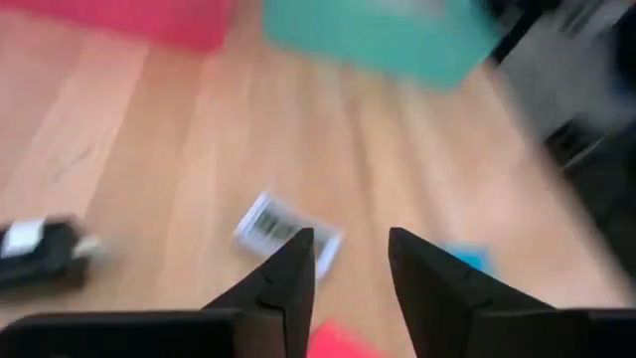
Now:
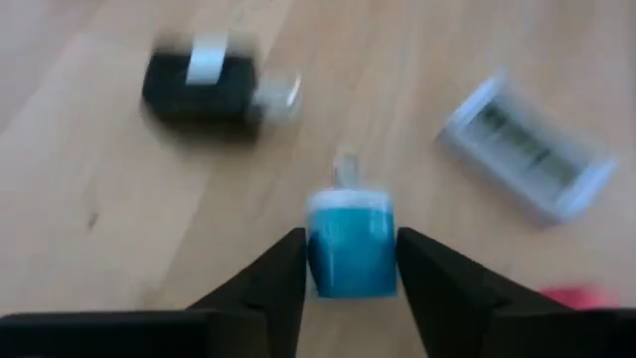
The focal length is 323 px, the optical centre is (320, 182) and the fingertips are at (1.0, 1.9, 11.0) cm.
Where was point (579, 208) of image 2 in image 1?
[323, 272]
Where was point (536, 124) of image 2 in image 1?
[296, 221]
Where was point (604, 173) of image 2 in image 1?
[335, 246]
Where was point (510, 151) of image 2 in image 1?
[280, 243]
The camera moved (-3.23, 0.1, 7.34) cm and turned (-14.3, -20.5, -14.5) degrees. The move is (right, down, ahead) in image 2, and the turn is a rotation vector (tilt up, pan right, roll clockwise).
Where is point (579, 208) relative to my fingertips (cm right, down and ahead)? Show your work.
In image 1: (323, 272)
Lens distortion: small
Corrected for the turn = (323, 272) rotated by (14.3, 20.5, 14.5) degrees = (427, 205)
Parallax in x = 427 - 579 = -152 px
Pixels from centre = 427 - 320 = 107 px
Depth = (focal length * move right - pixels from centre * move ahead) / parallax = (323 * (-3.23) - 107 * 7.34) / (-152) = (-1043.29 - 785.38) / (-152) = -1828.67 / (-152) = 12.0 cm
Right of the camera: about 9.8 cm
Down from the camera: about 1.0 cm
Offset = (right, down, depth) - fingertips = (9.8, 1.0, 12.0) - (1.0, 1.9, 11.0) = (8.8, -0.9, 1.0) cm
Is that point where the fingertips would close? no
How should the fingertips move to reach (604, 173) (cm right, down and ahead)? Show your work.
In image 1: (335, 246)
Lens distortion: small
Corrected for the turn = (335, 246) rotated by (14.3, 20.5, 14.5) degrees = (448, 183)
Parallax in x = 448 - 604 = -156 px
Pixels from centre = 448 - 320 = 128 px
Depth = (focal length * move right - pixels from centre * move ahead) / parallax = (323 * (-3.23) - 128 * 7.34) / (-156) = (-1043.29 - 939.52) / (-156) = -1982.81 / (-156) = 12.7 cm
Right of the camera = (x - centre x) * depth / focal length = (604 - 320) * 12.7 / 323 = 11.2 cm
Down from the camera = (y - centre y) * depth / focal length = (173 - 182) * 12.7 / 323 = -0.4 cm
Offset = (right, down, depth) - fingertips = (11.2, -0.4, 12.7) - (1.0, 1.9, 11.0) = (10.2, -2.3, 1.7) cm
Is that point where the fingertips would close? no
